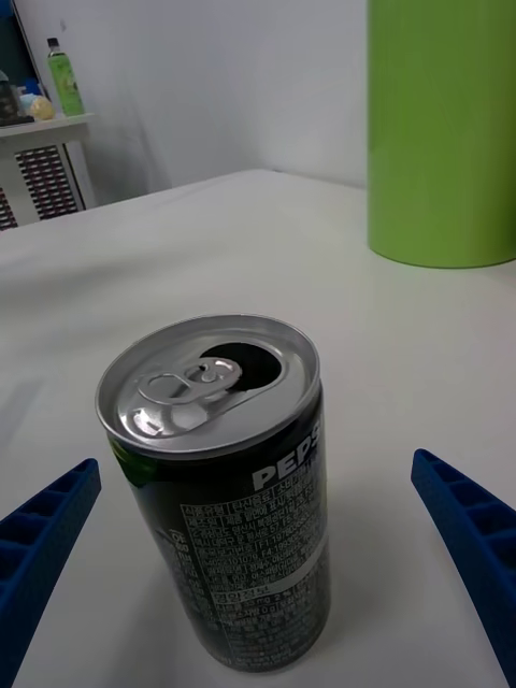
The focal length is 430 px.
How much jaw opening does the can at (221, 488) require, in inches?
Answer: Approximately 2 in.
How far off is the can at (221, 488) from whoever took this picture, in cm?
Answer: Approximately 8 cm.
